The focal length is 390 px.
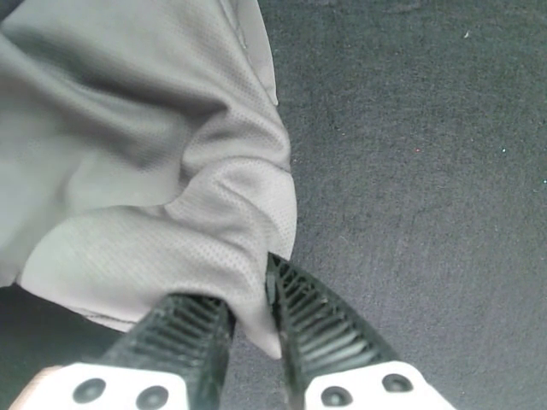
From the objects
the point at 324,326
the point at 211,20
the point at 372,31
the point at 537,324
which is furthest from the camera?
the point at 537,324

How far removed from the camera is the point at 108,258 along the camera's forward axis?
11.1 cm

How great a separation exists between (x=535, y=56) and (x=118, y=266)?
0.741 feet

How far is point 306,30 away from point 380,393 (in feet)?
0.546

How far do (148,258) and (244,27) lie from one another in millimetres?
124

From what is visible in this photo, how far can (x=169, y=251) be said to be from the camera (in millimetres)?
111

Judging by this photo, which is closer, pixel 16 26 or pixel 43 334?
pixel 16 26

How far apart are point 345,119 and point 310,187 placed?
0.040 meters

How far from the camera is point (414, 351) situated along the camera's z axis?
0.236 metres

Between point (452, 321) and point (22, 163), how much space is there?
0.797 ft

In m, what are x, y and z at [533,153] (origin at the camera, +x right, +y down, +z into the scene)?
(0.146, -0.026, 0.215)

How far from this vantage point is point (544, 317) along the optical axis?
0.784ft

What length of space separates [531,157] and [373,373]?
193 mm

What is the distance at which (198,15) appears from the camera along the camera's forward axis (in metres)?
0.149

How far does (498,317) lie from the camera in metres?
0.236

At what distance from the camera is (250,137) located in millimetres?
150

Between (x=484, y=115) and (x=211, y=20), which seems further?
(x=484, y=115)

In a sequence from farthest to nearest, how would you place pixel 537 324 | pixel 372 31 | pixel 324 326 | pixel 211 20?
pixel 537 324 > pixel 372 31 > pixel 211 20 > pixel 324 326

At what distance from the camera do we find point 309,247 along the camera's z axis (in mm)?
216

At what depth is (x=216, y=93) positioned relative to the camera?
0.151 m

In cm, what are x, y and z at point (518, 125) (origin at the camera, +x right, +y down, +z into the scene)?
(13.5, -4.0, 21.1)

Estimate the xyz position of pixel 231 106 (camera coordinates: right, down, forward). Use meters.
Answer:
(-0.015, -0.036, 0.150)

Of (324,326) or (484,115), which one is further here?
(484,115)
